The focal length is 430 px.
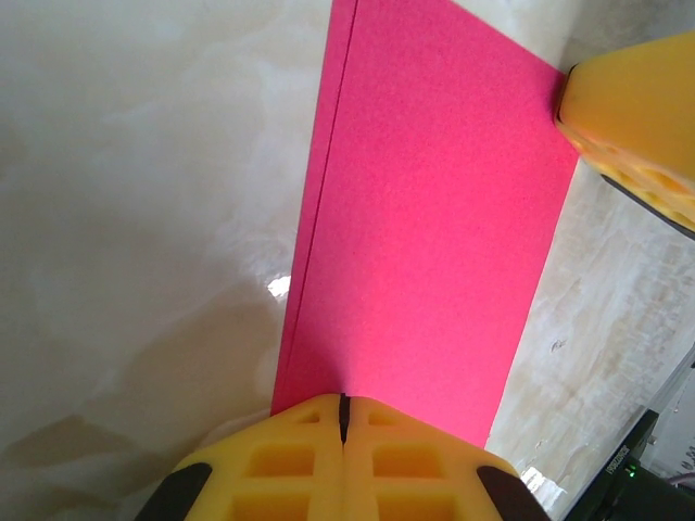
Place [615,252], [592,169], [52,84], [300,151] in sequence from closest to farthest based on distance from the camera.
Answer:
[52,84]
[300,151]
[592,169]
[615,252]

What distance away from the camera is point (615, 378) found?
284mm

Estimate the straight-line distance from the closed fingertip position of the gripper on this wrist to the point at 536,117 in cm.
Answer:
8.6

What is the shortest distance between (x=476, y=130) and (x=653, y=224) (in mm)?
173

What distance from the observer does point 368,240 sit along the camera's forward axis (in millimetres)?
82

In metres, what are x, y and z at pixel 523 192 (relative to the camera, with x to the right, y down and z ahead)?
(0.050, -0.019, 0.115)

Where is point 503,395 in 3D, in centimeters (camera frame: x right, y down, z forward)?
(6.1, 4.9, 16.0)

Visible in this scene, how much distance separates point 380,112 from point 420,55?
1.3 cm

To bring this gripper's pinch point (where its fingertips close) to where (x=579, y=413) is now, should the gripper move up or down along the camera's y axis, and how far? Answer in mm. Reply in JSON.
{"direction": "down", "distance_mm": 54}

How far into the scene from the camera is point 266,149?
62 millimetres

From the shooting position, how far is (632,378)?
0.33 metres

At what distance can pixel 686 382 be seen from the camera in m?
0.60

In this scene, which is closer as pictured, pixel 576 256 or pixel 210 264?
pixel 210 264

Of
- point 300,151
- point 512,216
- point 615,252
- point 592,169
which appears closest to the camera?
point 300,151

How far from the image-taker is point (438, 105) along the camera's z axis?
0.08 meters

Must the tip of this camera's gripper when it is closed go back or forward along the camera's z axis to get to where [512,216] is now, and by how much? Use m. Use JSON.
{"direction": "forward", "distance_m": 0.021}

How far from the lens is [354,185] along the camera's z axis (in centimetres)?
7.5

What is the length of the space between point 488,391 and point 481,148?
0.09 meters

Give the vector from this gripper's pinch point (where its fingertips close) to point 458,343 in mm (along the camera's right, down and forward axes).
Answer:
(33, -12, 27)

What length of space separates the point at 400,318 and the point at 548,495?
0.848 ft

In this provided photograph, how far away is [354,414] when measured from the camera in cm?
8.1

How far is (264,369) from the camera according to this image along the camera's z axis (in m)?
0.08

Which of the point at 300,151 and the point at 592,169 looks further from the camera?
the point at 592,169

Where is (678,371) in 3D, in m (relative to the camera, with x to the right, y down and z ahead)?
(0.411, 0.131, 0.514)

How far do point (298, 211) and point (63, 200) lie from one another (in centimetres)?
3.3

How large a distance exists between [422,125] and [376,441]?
5.8cm

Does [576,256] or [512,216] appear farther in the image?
[576,256]
